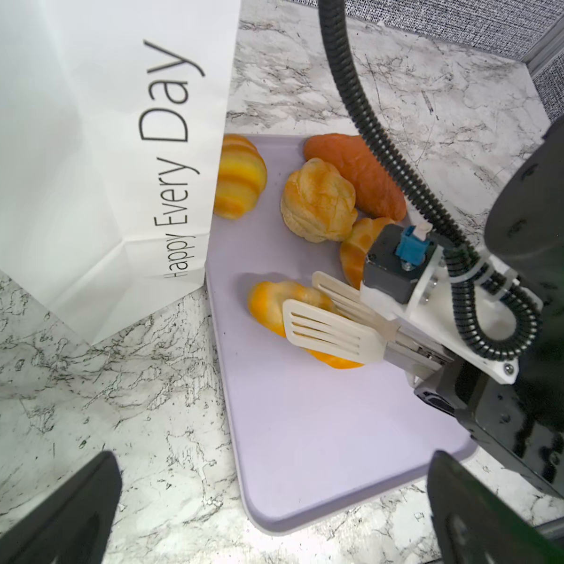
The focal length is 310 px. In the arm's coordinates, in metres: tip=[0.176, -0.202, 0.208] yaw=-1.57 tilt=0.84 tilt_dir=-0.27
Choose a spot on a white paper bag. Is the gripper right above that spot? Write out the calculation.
White paper bag: pixel (45, 114)
Where the gripper would land: (201, 428)
Error right in the image: about -0.075 m
Error up in the image: about 0.099 m
Image right, in the arm's axes = (cos(yaw), sin(yaw)) = (cos(-1.57), sin(-1.57)) = (0.001, -1.000)
Image up, in the arm's axes = (-sin(yaw), cos(yaw)) = (1.000, 0.001)
Move = error right * image right + error up * image up = -0.075 * (0.001, -1.000) + 0.099 * (1.000, 0.001) = (0.099, 0.075) m
New position = tip + move = (0.176, -0.202) + (0.099, 0.075) = (0.275, -0.127) m
Length of the move = sqrt(0.099^2 + 0.075^2) = 0.124 m
Lined up (within 0.02 m)? 0.124 >= 0.02, so no
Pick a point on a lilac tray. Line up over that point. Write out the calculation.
Lilac tray: pixel (337, 435)
Where the gripper would land: (201, 428)
Error right in the image: about 0.129 m
Error up in the image: about -0.008 m
Image right, in the arm's axes = (cos(yaw), sin(yaw)) = (cos(-1.57), sin(-1.57)) = (0.001, -1.000)
Image up, in the arm's axes = (-sin(yaw), cos(yaw)) = (1.000, 0.001)
Move = error right * image right + error up * image up = 0.129 * (0.001, -1.000) + (-0.008) * (1.000, 0.001) = (-0.008, -0.129) m
New position = tip + move = (0.176, -0.202) + (-0.008, -0.129) = (0.168, -0.331) m
Length of the move = sqrt((-0.008)^2 + (-0.129)^2) = 0.129 m
Lined up to begin with (within 0.02 m)? 0.129 >= 0.02, so no
